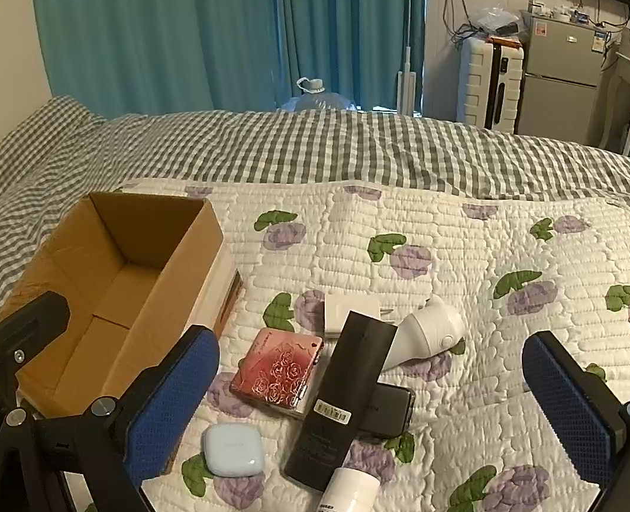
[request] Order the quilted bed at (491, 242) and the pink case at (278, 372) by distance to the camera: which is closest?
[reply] The pink case.
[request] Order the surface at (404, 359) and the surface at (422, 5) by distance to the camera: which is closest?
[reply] The surface at (404, 359).
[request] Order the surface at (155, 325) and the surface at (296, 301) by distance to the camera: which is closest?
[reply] The surface at (155, 325).
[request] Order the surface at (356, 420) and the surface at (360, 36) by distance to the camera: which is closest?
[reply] The surface at (356, 420).
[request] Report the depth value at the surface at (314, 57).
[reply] Around 209.0 centimetres.
